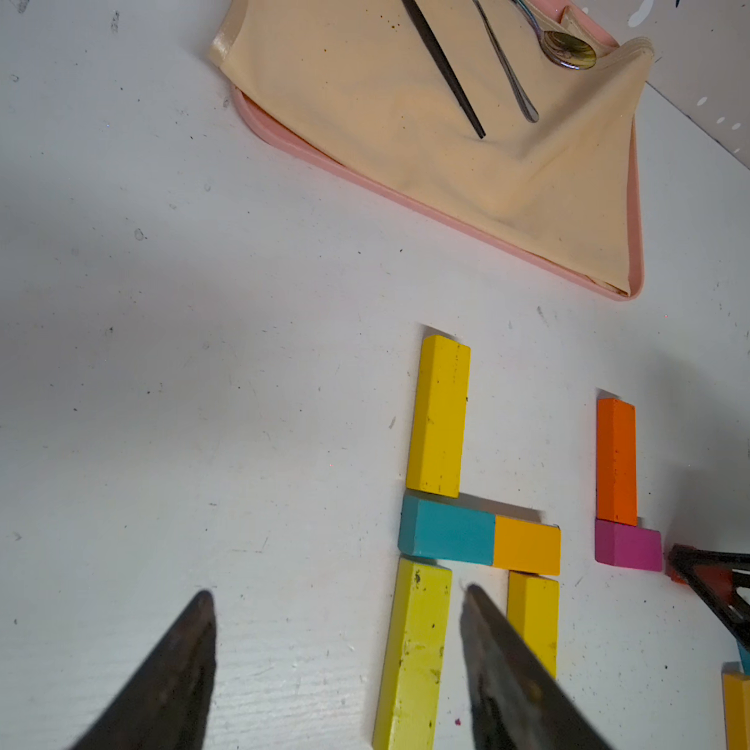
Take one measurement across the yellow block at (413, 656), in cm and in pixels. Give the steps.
Actual size ≈ 3.2 cm
Edge pixels: (386, 653), (442, 661)
Apparent size = √((442 − 386)² + (661 − 653)²) = 57 px
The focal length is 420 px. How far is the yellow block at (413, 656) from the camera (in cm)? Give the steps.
Depth = focal length × actual size ÷ apparent size = 420 × 3.2 ÷ 57 = 23.6 cm
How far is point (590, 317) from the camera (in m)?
0.361
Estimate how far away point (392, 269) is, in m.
0.274
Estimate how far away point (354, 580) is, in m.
0.229
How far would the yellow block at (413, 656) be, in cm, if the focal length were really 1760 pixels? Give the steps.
Depth = focal length × actual size ÷ apparent size = 1760 × 3.2 ÷ 57 = 98.8 cm
